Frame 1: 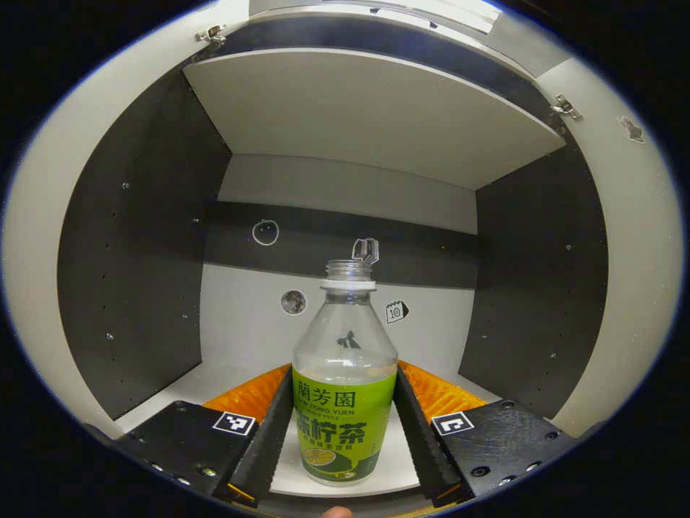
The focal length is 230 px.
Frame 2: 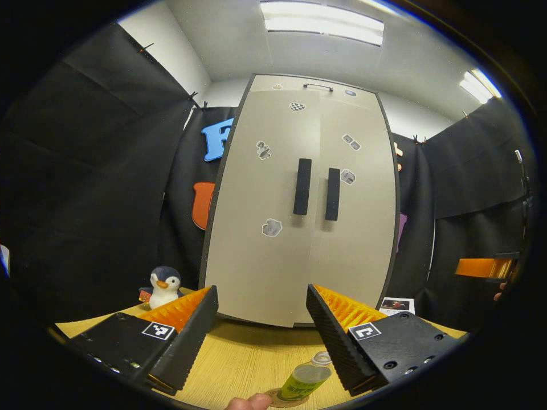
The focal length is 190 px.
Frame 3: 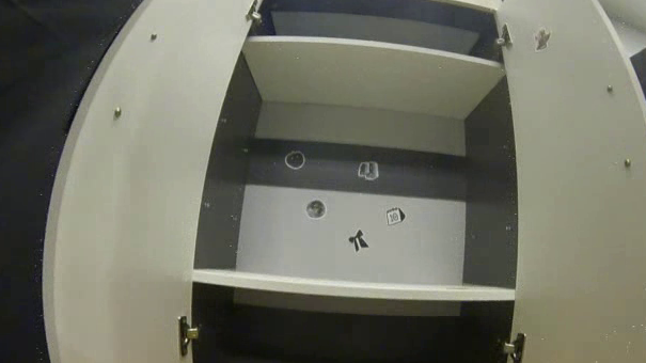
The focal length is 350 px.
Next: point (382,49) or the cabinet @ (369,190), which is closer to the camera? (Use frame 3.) point (382,49)
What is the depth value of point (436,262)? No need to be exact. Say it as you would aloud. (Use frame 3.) sixty-six centimetres
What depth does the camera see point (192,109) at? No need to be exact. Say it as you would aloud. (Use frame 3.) thirty-eight centimetres
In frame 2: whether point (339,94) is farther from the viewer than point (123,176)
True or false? false
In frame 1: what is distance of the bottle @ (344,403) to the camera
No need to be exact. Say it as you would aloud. nine centimetres
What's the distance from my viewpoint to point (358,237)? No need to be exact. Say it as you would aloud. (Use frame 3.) sixty-eight centimetres
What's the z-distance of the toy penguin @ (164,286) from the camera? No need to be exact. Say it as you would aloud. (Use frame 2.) forty-six centimetres
